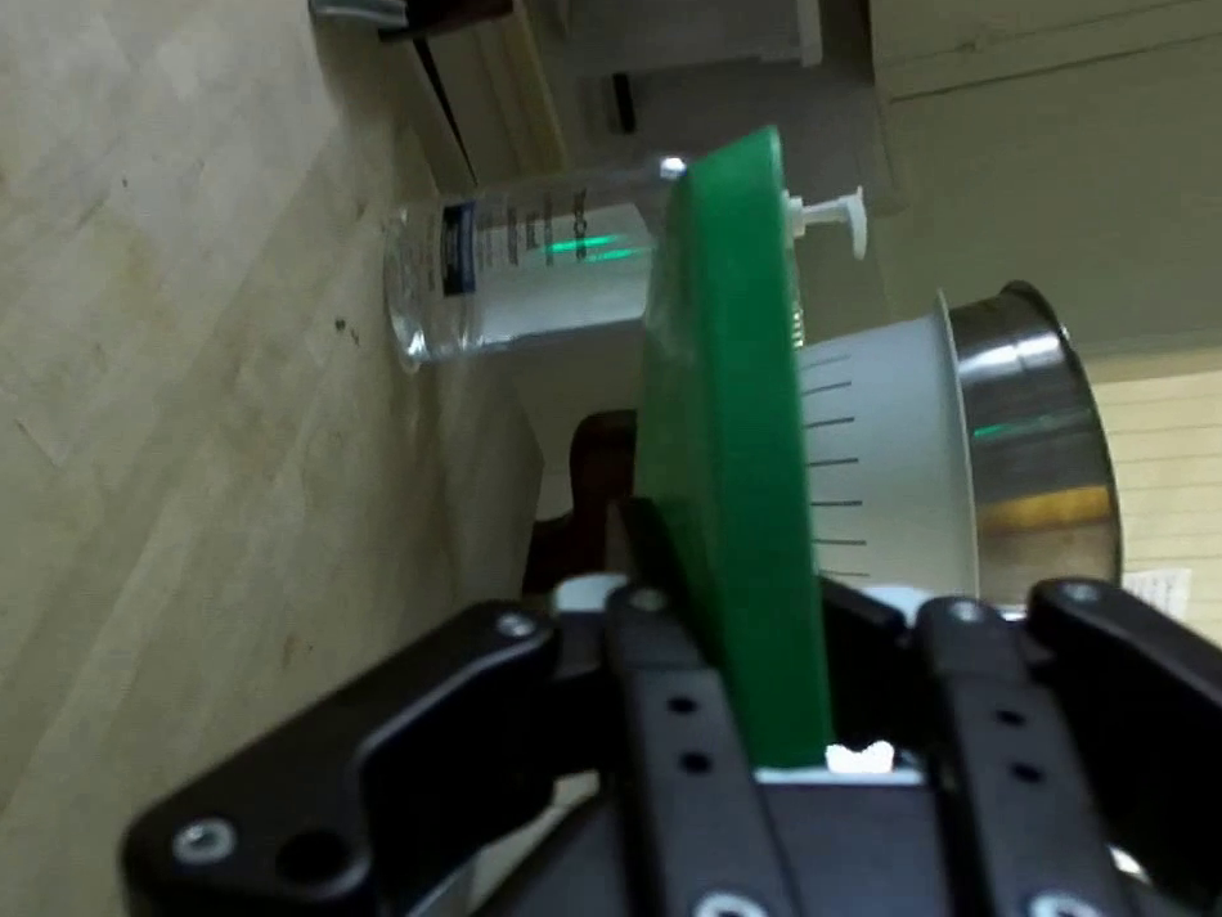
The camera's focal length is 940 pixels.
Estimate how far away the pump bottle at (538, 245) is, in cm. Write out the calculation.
Real span ≈ 9.1 cm
Endpoints: (525, 180), (557, 337)
Span in the image = √((557 − 525)² + (337 − 180)²) = 160 px
Depth = focal length × real span ÷ span in the image = 940 × 9.1 ÷ 160 = 53.5 cm
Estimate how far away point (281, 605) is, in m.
0.417
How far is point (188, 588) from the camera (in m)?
0.360
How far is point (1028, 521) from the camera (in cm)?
60.8
